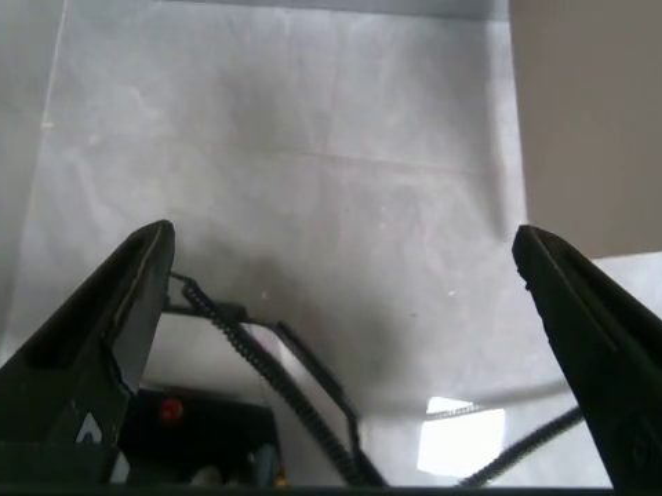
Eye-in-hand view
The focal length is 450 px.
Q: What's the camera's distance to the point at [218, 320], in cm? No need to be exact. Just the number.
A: 53
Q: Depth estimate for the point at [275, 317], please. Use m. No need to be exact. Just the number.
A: 0.77
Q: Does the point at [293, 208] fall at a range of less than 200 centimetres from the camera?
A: yes
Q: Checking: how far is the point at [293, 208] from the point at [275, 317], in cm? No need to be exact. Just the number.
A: 19
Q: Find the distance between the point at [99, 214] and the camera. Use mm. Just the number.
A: 823
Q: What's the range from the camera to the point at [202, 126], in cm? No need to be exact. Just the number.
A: 83
